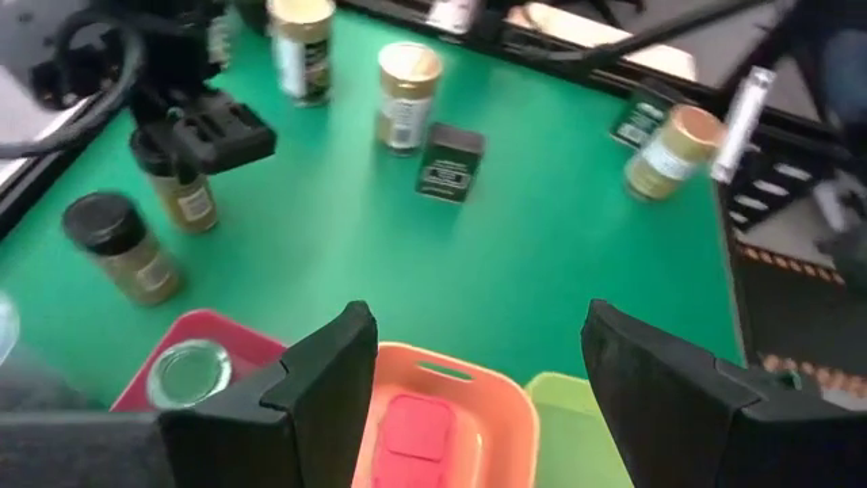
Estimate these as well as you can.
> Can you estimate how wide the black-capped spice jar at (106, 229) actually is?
0.04m
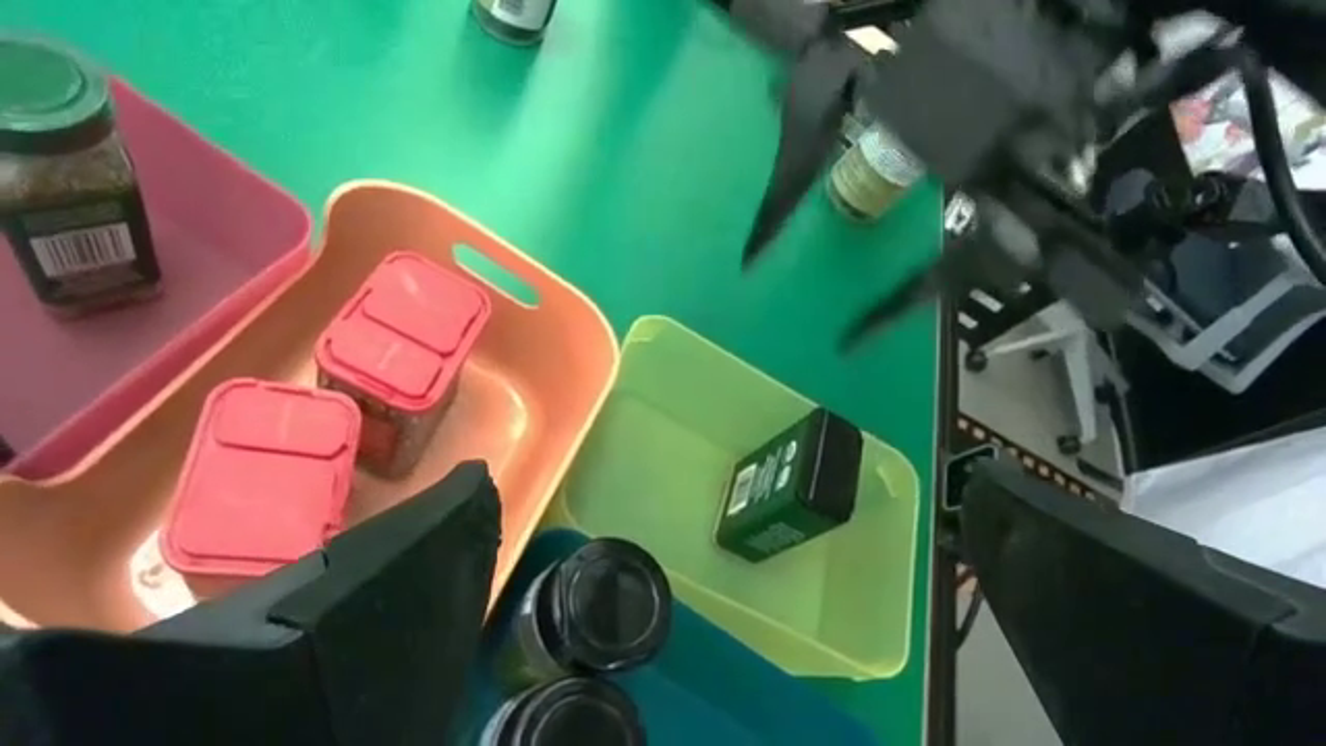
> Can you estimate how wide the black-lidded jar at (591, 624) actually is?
0.04m
